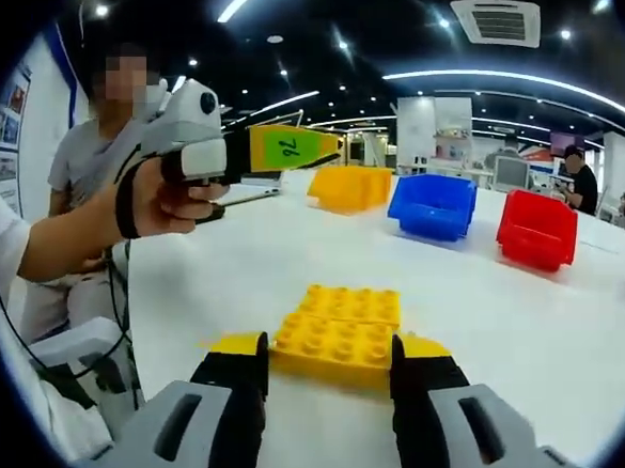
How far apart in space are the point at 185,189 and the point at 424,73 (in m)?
4.38

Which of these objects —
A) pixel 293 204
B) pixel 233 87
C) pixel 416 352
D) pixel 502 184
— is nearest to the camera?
pixel 416 352

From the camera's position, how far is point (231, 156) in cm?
13.5

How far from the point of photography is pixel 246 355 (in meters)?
0.08

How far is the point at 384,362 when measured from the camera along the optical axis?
0.09 metres

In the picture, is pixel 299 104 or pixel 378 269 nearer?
pixel 378 269

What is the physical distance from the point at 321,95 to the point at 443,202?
5058mm

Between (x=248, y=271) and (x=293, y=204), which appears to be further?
(x=293, y=204)

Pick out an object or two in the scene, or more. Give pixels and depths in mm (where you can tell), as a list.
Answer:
- block plate (338, 332): 109 mm
- white table (537, 334)

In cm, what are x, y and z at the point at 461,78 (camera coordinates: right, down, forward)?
(275.2, -296.8, 278.8)

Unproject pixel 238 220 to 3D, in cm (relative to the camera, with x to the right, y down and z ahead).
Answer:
(-13.9, -2.5, 40.8)

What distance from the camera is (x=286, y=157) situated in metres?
0.12

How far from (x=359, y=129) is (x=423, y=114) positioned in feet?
4.95

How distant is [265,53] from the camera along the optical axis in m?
2.69

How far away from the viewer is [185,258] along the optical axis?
0.26 meters

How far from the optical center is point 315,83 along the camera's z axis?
3.90m

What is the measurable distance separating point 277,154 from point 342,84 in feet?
15.96

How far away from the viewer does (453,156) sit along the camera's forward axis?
10.379ft
